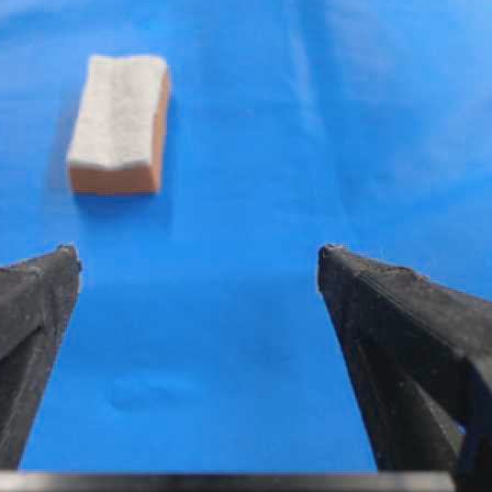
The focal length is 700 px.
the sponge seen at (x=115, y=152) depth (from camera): 45.4 centimeters.
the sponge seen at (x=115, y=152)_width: 6.1 centimeters.
